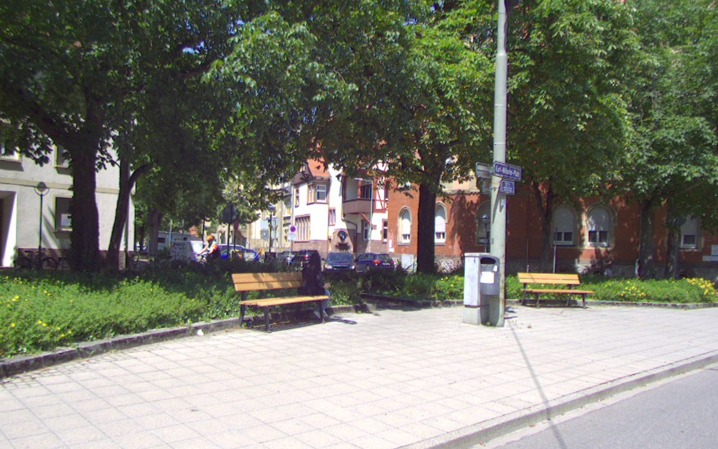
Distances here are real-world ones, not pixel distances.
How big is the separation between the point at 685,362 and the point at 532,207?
3000 centimetres

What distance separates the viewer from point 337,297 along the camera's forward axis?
11762mm

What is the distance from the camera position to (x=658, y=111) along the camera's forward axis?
20.8 m

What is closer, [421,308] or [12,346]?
[12,346]

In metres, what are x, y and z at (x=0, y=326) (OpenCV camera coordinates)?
(-3.72, 1.01, 5.49)

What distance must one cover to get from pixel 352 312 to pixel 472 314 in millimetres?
2284

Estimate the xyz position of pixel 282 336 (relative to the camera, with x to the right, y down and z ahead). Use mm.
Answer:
(-1084, 1529, 8016)

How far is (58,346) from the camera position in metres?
5.82

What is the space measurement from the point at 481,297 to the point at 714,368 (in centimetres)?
372

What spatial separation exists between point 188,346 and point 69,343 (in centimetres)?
141

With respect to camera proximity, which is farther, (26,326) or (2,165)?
(2,165)

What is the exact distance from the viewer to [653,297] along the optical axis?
58.5ft

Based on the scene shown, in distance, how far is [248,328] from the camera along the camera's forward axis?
8.59 m

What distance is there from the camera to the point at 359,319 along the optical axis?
404 inches

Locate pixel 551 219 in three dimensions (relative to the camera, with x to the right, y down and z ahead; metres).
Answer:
(10.71, -0.25, 34.57)

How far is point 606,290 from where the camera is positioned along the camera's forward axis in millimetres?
17356

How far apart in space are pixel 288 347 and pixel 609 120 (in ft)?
45.3

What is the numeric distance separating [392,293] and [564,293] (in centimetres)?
496

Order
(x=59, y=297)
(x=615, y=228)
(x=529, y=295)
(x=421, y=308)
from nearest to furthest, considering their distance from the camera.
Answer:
(x=59, y=297), (x=421, y=308), (x=529, y=295), (x=615, y=228)

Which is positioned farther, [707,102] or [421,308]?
[707,102]

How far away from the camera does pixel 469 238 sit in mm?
37280

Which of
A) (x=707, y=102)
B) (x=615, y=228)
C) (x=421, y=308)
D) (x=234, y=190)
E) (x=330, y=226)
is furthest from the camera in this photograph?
(x=330, y=226)

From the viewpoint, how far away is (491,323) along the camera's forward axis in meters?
11.3
